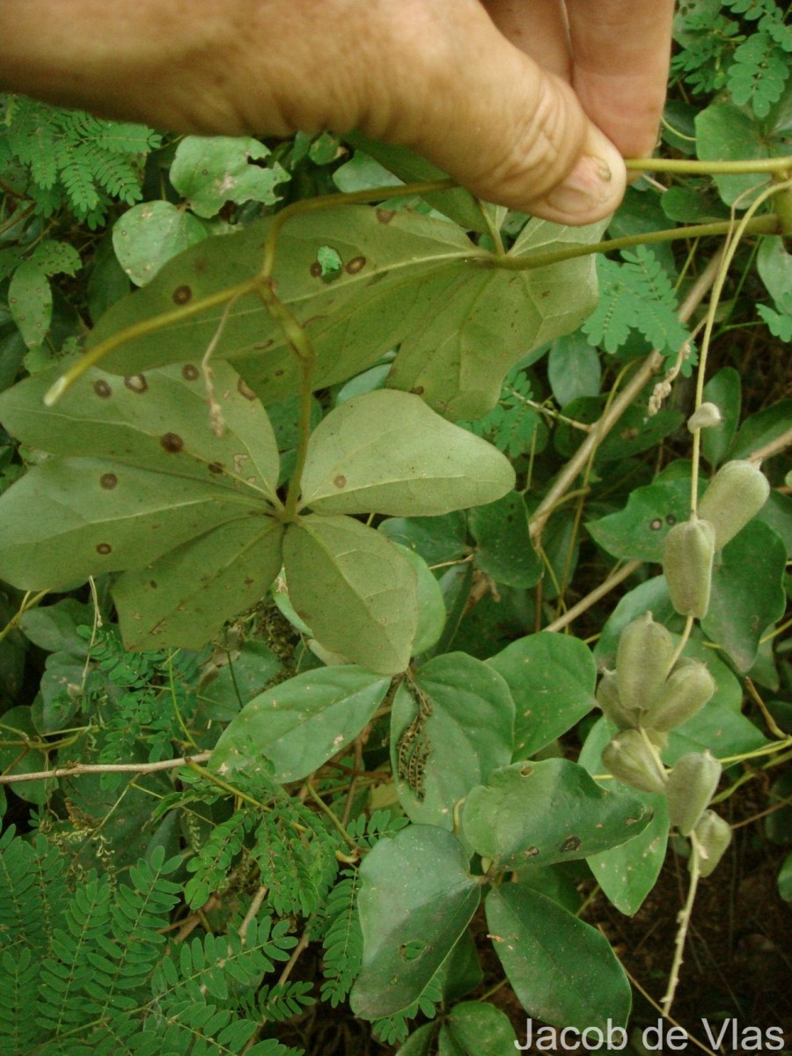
Given the palmate leaf at pixel 369,303 and the pod cluster at pixel 649,724, the farther one from the lens is the pod cluster.
The camera sees the seed pod at pixel 690,565 at a depth of 24.6 cm.
From the viewpoint of this photo, the spot at 378,240 is 21.6 cm away.
The straight-line distance between the pod cluster at pixel 649,724 and the seed pod at pixel 690,565 is 3.8 cm.
The spot at 165,66 lies at roughly 19.1 cm from the camera.
